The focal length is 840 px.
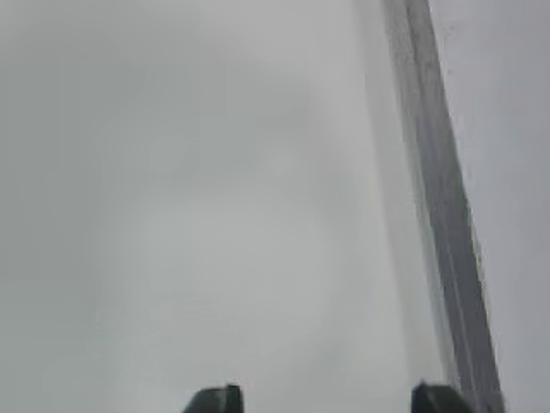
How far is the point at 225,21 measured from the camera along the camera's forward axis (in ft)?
1.387

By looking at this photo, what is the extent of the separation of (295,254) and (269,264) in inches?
0.50

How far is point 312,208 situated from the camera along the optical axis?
39.3 cm

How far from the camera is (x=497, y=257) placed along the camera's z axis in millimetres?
376

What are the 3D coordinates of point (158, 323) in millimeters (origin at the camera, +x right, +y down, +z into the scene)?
(-52, 53, 381)

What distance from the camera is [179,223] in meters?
0.394

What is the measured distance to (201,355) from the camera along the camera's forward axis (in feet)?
1.232

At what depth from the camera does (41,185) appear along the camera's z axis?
1.321ft

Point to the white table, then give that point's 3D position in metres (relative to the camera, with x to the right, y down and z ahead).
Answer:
[69, 149], at (-0.098, -0.027, 0.407)

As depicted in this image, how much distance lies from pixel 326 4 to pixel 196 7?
0.065 m

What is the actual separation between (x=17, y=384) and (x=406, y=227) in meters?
0.187

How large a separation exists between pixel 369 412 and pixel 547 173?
13.6 centimetres

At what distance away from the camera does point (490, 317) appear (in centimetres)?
36.9

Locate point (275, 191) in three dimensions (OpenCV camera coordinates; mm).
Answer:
(0, -7, 396)

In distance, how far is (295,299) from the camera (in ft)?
1.249
